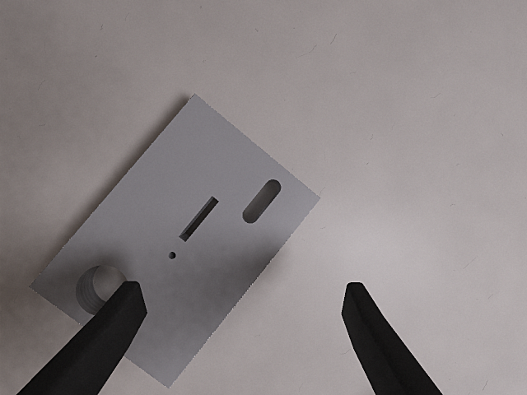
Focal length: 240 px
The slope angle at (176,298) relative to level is 0°.
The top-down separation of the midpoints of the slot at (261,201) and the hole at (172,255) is 69 millimeters.
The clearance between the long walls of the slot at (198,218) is 6 millimeters.
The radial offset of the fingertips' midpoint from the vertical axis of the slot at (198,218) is 48 millimeters.
